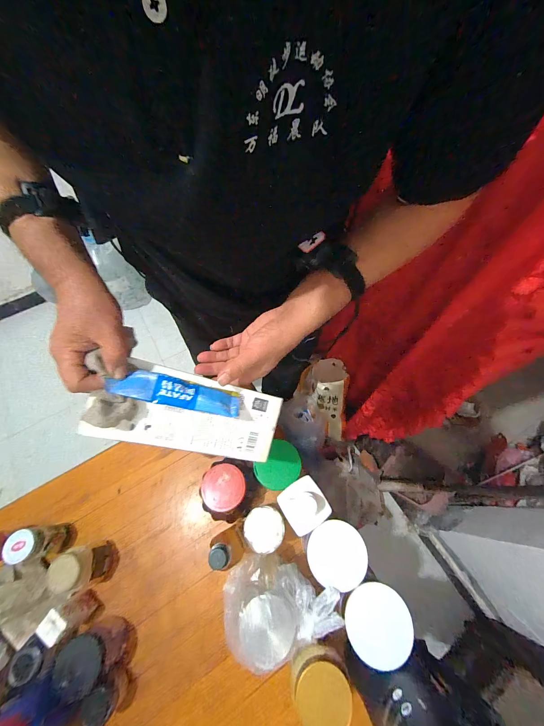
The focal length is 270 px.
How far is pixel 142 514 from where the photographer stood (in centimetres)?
68.9

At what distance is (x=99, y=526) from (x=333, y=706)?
60.7 centimetres

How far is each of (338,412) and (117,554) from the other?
2.638 feet

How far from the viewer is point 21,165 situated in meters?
0.279

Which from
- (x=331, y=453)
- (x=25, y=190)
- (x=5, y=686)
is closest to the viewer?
(x=25, y=190)

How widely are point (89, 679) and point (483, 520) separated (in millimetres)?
1107

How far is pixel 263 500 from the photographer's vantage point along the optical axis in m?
0.686

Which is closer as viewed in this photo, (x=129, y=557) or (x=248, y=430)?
(x=248, y=430)

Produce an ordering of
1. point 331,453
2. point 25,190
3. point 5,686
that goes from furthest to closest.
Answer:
point 331,453, point 5,686, point 25,190

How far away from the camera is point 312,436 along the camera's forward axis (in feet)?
3.576

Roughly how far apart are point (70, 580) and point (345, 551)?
0.560m

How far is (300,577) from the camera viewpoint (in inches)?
20.32

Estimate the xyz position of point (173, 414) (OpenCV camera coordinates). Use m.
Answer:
(-0.134, 0.070, 0.364)

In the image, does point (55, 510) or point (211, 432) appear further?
point (55, 510)

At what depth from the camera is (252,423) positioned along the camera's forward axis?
410mm

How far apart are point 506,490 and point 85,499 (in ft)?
4.258

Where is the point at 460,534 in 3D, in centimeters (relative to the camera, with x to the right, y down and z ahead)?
(64.1, 58.3, 91.0)

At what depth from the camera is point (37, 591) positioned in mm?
592

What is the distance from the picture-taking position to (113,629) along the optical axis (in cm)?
58.0

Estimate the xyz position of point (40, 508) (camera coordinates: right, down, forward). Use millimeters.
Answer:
(-576, 362, 667)

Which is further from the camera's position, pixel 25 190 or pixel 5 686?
pixel 5 686

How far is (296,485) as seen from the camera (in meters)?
0.514

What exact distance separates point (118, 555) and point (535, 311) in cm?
97.0
